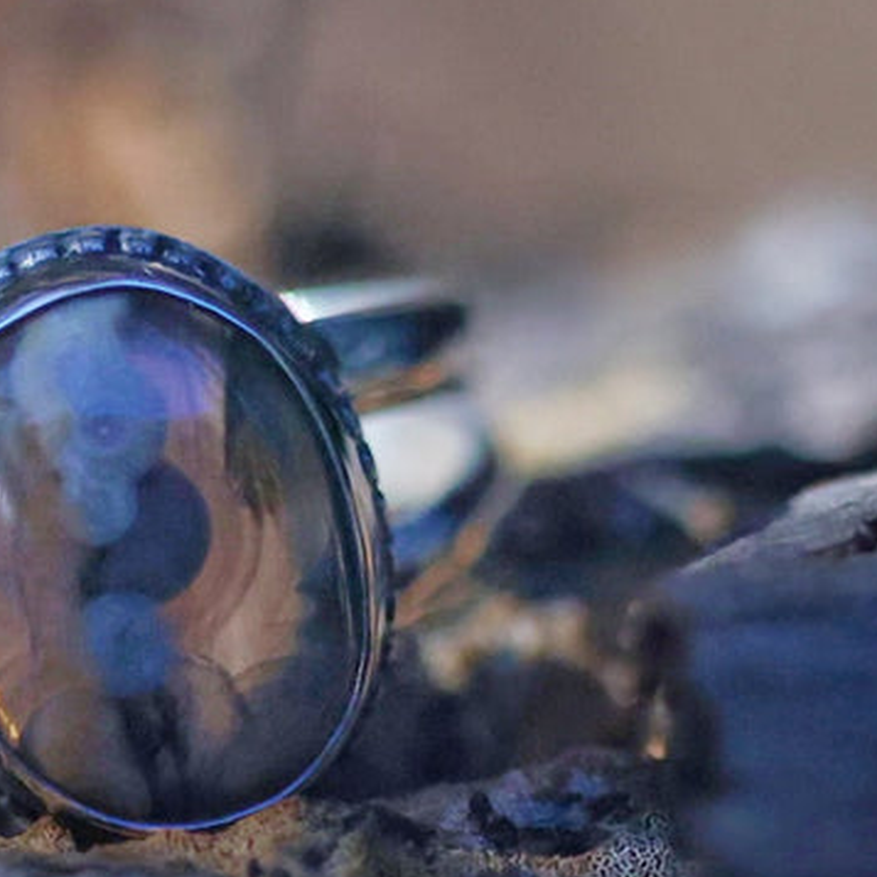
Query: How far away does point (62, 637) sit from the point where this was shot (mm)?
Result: 60 mm
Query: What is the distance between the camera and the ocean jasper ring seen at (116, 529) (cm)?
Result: 6.0 cm
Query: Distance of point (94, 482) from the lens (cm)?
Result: 6.0 cm
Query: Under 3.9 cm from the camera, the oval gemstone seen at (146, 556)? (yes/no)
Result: no
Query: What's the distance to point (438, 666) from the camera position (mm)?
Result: 68 mm
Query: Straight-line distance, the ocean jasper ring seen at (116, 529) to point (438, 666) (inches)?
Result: 0.5 in
